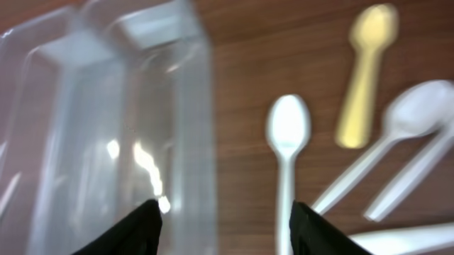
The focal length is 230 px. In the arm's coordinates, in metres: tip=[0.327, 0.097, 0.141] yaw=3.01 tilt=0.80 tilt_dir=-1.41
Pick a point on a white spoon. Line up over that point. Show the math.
White spoon: pixel (289, 119)
Spot straight below the gripper: (268, 208)
Gap right in the image ≈ 0.029 m
Gap up in the image ≈ 0.090 m
Image right, in the arm's axes = (cos(yaw), sin(yaw)) = (cos(3.01), sin(3.01)) = (-0.991, 0.131)
Image up, in the arm's axes = (-sin(yaw), cos(yaw)) = (-0.131, -0.991)
Move = gap right × image right + gap up × image up = 0.029 × (-0.991, 0.131) + 0.090 × (-0.131, -0.991) = (-0.041, -0.085) m
Goal = tip + move = (0.327, 0.097) + (-0.041, -0.085) = (0.286, 0.012) m
Distance to move = √((-0.041)² + (-0.085)²) = 0.094 m
Lined up before moving (within 0.02 m)? 0.094 ≥ 0.02, so no
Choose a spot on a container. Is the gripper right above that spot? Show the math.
Container: pixel (106, 132)
Spot straight below the gripper: (268, 208)
Gap right in the image ≈ -0.223 m
Gap up in the image ≈ 0.100 m
Image right, in the arm's axes = (cos(yaw), sin(yaw)) = (cos(3.01), sin(3.01)) = (-0.991, 0.131)
Image up, in the arm's axes = (-sin(yaw), cos(yaw)) = (-0.131, -0.991)
Move = gap right × image right + gap up × image up = -0.223 × (-0.991, 0.131) + 0.100 × (-0.131, -0.991) = (0.208, -0.128) m
Goal = tip + move = (0.327, 0.097) + (0.208, -0.128) = (0.535, -0.031) m
Distance to move = √(0.208² + (-0.128)²) = 0.244 m
Lined up (within 0.02 m)? 0.244 ≥ 0.02, so no
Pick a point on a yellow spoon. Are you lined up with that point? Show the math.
Yellow spoon: pixel (374, 30)
Spot straight below the gripper: (268, 208)
Gap right in the image ≈ 0.128 m
Gap up in the image ≈ 0.185 m
Image right, in the arm's axes = (cos(yaw), sin(yaw)) = (cos(3.01), sin(3.01)) = (-0.991, 0.131)
Image up, in the arm's axes = (-sin(yaw), cos(yaw)) = (-0.131, -0.991)
Move = gap right × image right + gap up × image up = 0.128 × (-0.991, 0.131) + 0.185 × (-0.131, -0.991) = (-0.151, -0.167) m
Goal = tip + move = (0.327, 0.097) + (-0.151, -0.167) = (0.176, -0.070) m
Distance to move = √((-0.151)² + (-0.167)²) = 0.225 m
Lined up (within 0.02 m)? 0.225 ≥ 0.02, so no
